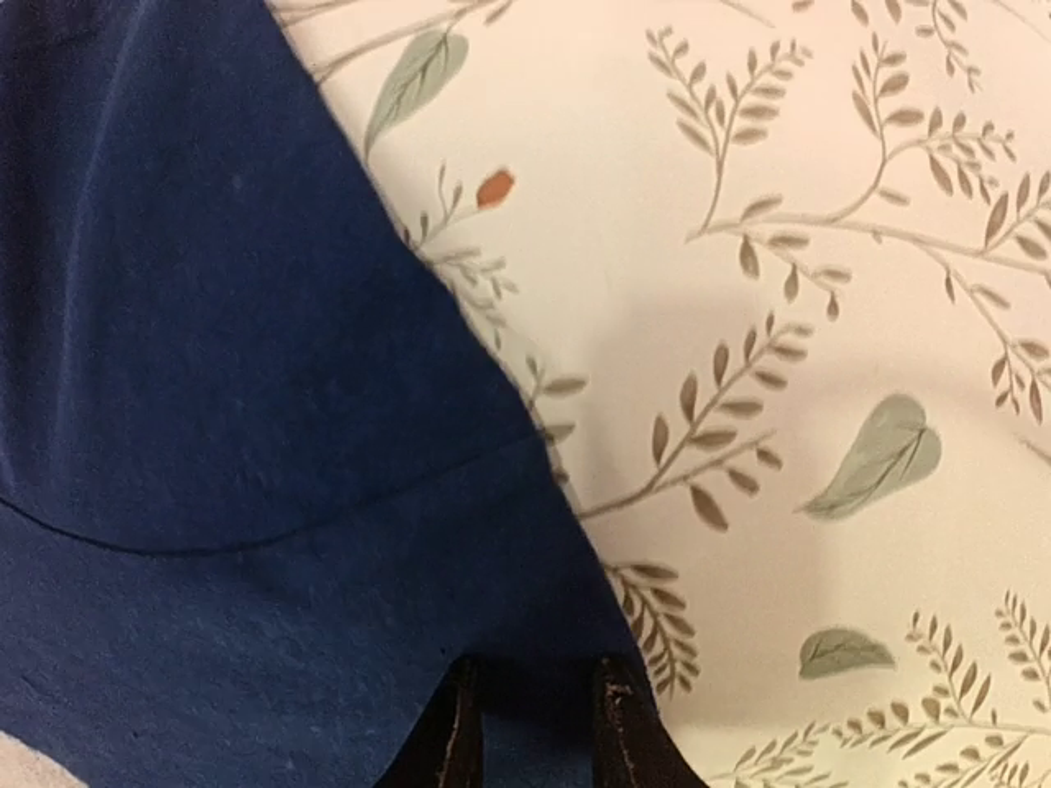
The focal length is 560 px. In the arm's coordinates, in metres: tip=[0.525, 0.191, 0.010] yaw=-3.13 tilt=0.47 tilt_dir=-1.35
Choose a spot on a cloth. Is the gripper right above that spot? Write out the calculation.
Cloth: at (283, 499)
Spot straight below the gripper: (537, 674)
Offset right in the image ≈ -0.049 m
Offset up in the image ≈ 0.033 m
Image right, in the arm's axes = (cos(yaw), sin(yaw)) = (cos(-3.13), sin(-3.13)) = (-1.000, -0.012)
Image up, in the arm's axes = (-sin(yaw), cos(yaw)) = (0.012, -1.000)
Move = offset right · image right + offset up · image up = -0.049 · (-1.000, -0.012) + 0.033 · (0.012, -1.000) = (0.049, -0.032) m
Target = tip + move = (0.525, 0.191) + (0.049, -0.032) = (0.574, 0.159) m
Length of the move = √(0.049² + (-0.032)²) = 0.059 m
Lined up (within 0.02 m)? 0.059 ≥ 0.02, so no
